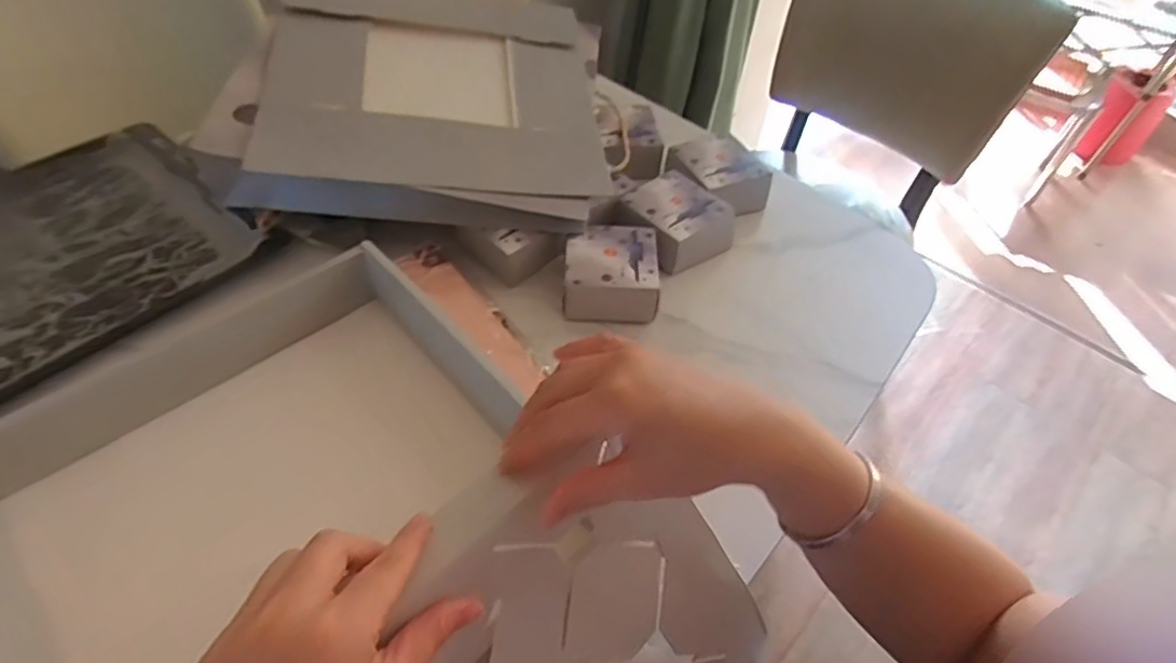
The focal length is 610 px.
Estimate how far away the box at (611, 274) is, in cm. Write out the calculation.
Endpoints: (563, 278), (660, 278)
Actual size: about 9.2 cm
Size in pixels = 660 - 563 = 97 px
Distance = focal length * actual size / size in pixels = 610 * 9.2 / 97 = 57.9 cm
